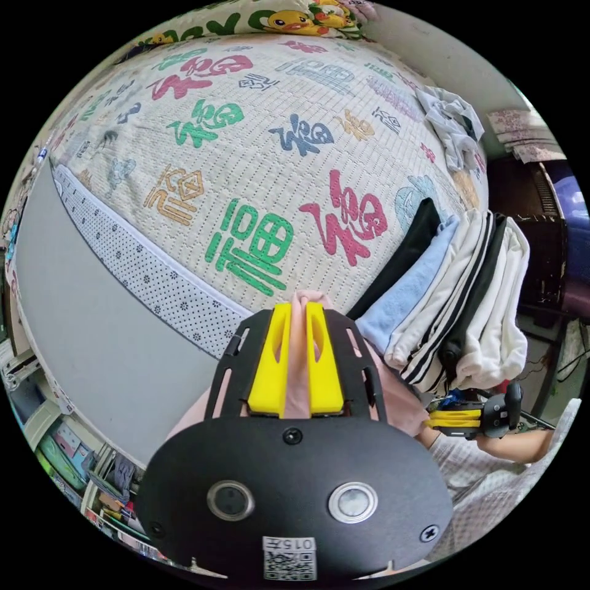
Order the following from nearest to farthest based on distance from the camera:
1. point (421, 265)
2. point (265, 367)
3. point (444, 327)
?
point (265, 367), point (444, 327), point (421, 265)

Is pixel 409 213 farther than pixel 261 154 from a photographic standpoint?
Yes

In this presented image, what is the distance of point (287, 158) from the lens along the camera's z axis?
0.650ft

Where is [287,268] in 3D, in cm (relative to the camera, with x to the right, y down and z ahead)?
(-1.2, -4.3, 22.8)

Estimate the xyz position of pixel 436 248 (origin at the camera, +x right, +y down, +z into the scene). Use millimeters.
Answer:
(226, -85, 218)

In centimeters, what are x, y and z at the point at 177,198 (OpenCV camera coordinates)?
(-16.3, -14.0, 17.8)

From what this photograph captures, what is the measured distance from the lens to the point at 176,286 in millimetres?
196

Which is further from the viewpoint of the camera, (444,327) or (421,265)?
(421,265)

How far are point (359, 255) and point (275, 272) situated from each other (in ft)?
0.420

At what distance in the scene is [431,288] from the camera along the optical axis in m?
0.213

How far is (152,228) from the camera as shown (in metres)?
0.178

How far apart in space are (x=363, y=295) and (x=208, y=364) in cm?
24.1

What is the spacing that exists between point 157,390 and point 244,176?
1.107 feet

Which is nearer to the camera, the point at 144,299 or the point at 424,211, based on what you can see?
the point at 144,299

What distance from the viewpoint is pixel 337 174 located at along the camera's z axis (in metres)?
0.216

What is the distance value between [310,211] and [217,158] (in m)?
0.157

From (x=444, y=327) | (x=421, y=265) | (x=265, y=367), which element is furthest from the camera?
(x=421, y=265)

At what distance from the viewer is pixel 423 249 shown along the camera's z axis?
241mm

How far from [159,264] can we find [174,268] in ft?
0.083

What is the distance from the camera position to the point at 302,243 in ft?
0.740

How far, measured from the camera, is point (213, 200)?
19.1cm

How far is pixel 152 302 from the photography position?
190mm

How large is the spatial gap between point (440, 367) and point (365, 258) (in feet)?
0.663
